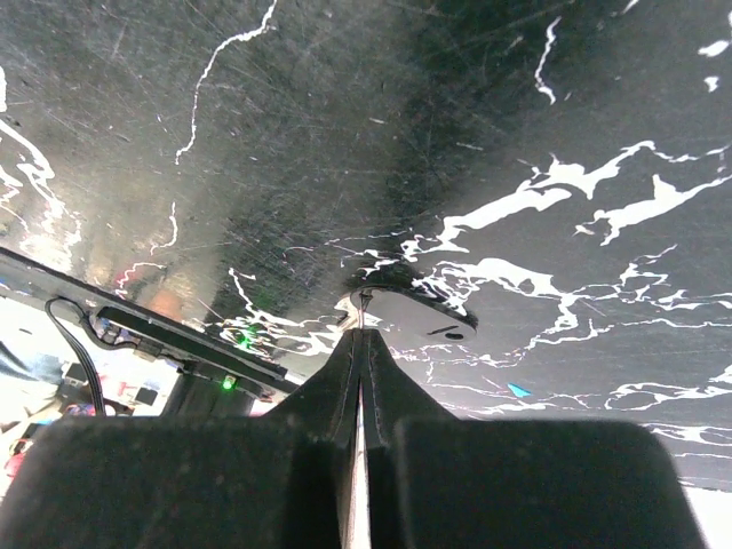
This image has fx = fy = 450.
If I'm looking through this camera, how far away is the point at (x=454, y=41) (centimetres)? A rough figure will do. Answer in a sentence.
From the lens, the point at (x=454, y=41) is about 7 cm away.
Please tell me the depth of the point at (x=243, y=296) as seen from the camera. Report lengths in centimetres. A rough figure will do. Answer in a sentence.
The range from the camera to the point at (x=243, y=296) is 20 cm.
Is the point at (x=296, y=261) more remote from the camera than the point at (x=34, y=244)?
nope
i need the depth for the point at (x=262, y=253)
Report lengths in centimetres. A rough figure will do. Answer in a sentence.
The camera is separated from the point at (x=262, y=253) by 15 cm.
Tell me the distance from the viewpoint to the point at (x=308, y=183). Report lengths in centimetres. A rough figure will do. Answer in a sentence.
The picture puts the point at (x=308, y=183) at a depth of 11 cm.
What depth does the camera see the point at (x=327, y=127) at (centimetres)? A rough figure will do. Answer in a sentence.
The point at (x=327, y=127) is at a depth of 9 cm.
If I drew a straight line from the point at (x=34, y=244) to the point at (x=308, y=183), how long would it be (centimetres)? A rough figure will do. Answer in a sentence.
The 3D distance between the point at (x=34, y=244) and the point at (x=308, y=183) comes to 18 cm.
